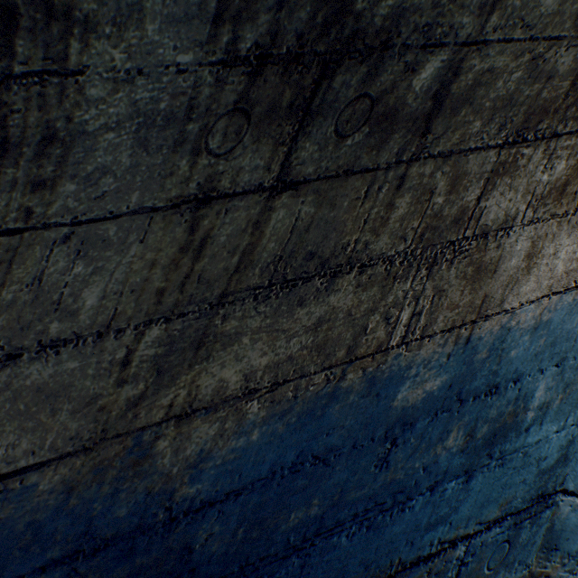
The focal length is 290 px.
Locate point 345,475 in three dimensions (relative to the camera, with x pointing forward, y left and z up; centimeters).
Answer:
(91, -18, -59)

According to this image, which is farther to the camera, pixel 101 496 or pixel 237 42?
pixel 101 496

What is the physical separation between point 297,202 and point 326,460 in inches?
30.6

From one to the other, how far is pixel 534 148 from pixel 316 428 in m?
1.16

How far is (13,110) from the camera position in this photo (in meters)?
0.57

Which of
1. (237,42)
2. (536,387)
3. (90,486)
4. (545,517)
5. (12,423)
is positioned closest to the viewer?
(237,42)

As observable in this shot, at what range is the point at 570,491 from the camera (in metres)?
1.17

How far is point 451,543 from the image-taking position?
104cm

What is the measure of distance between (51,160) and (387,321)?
94 cm

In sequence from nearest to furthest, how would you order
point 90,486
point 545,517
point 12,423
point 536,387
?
point 12,423, point 90,486, point 536,387, point 545,517

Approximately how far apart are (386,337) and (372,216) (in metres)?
0.38

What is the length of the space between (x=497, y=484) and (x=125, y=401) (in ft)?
4.30

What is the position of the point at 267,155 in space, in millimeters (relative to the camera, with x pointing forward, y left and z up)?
(739, 54, 341)

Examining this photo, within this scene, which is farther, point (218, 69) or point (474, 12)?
point (474, 12)

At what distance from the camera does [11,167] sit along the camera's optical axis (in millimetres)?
604

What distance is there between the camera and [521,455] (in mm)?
1089

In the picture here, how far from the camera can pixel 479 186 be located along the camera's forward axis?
0.93m

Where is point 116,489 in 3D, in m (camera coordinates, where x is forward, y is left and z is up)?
(0.75, 0.45, -0.52)

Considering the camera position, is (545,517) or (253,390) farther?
(545,517)

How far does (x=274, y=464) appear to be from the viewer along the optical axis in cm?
85

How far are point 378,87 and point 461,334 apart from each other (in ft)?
2.62

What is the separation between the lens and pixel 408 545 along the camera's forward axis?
1.00m

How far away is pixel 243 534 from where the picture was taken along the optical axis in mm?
848
